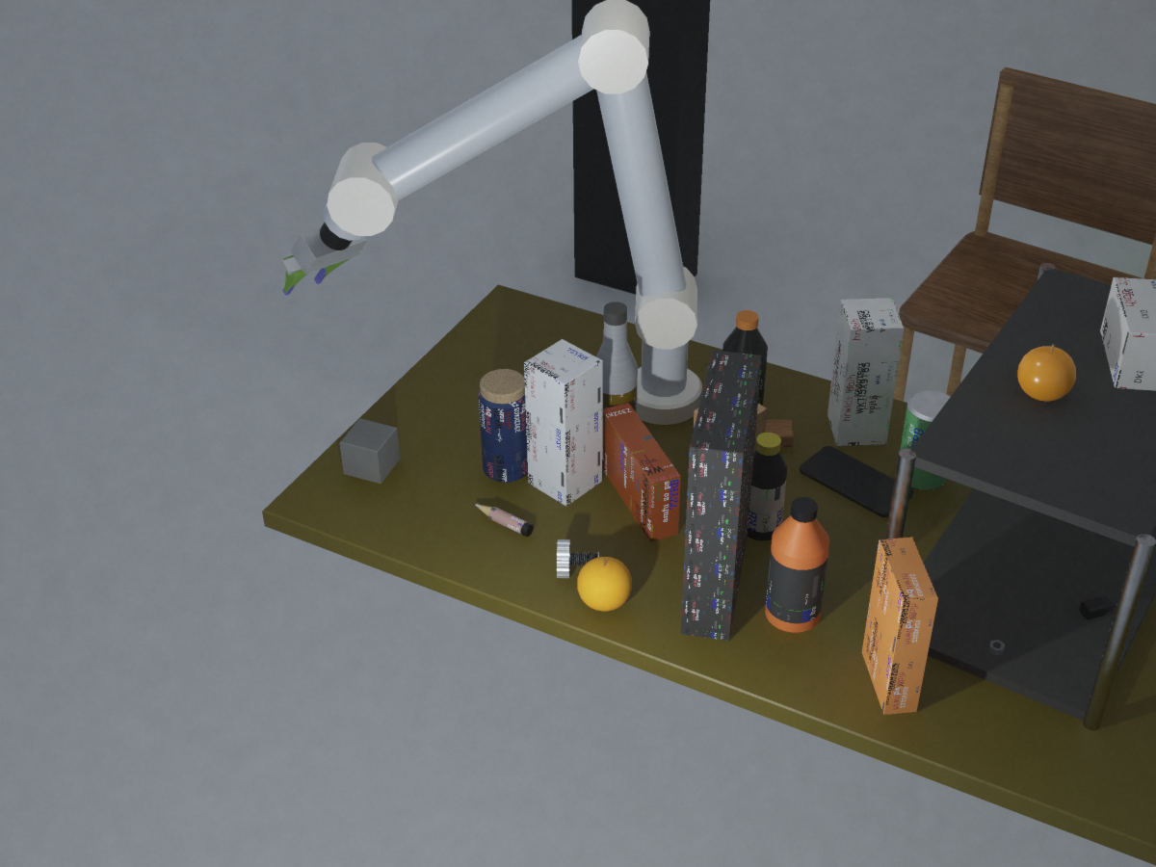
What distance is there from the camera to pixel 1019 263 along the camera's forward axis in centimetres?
334.9

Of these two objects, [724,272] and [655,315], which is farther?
[724,272]

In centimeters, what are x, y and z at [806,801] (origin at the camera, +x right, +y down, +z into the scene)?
(41.4, 66.7, 278.7)

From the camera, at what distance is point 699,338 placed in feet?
12.918

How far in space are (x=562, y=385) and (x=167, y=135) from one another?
3314 millimetres

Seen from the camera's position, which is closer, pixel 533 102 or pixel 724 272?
pixel 533 102

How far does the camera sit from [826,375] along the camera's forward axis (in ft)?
12.498

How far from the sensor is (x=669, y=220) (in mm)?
1991

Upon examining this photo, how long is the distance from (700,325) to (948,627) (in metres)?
2.224

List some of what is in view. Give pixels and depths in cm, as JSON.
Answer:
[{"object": "bolt", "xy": [569, 558], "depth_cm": 189.8}, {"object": "box", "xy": [864, 371], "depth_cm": 203.8}]

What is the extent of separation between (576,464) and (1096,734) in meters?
0.708

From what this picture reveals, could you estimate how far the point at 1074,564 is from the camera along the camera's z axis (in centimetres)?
190.7

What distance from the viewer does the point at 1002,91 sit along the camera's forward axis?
3.225 metres

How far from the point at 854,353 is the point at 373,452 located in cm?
64.6

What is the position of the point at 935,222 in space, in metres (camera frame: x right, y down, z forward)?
(1.019, -0.602, 4.383)

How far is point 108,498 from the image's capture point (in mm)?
3463

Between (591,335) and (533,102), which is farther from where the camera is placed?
(591,335)

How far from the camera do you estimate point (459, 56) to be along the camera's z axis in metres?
5.272
